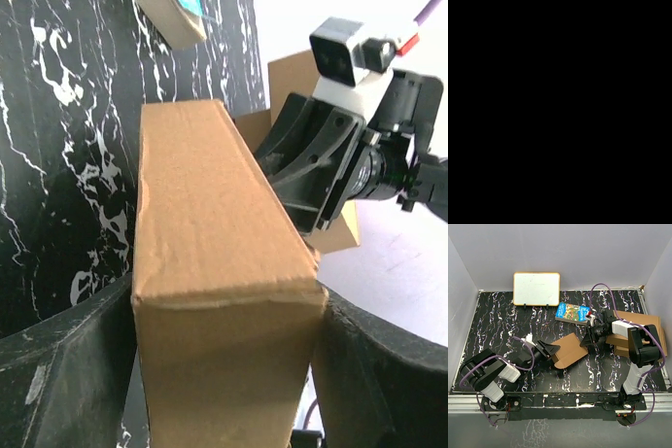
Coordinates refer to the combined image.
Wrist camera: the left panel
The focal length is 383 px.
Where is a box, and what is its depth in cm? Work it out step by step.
Position in the image: (213, 282)
Edge pixels: (132, 283), (318, 283)
Apparent size = 318 − 132 = 186 px
True size ≈ 4.9 cm
Distance = focal length × true size ÷ apparent size = 383 × 4.9 ÷ 186 = 10.1 cm
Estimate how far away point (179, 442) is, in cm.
12.6
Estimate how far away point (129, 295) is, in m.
0.13
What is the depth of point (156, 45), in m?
0.32
